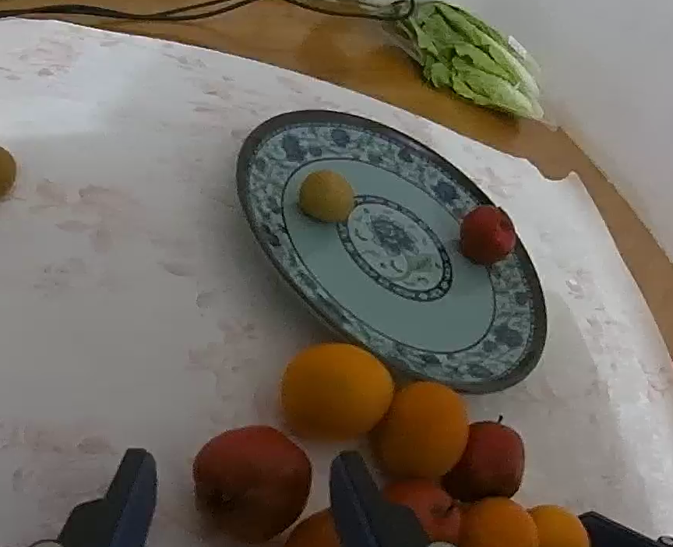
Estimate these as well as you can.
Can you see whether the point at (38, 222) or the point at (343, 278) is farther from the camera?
The point at (343, 278).

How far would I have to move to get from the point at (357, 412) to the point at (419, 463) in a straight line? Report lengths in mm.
~28 millimetres.

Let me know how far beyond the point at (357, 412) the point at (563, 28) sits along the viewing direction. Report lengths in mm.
~460 millimetres.

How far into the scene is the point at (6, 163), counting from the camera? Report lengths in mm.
~149 millimetres.

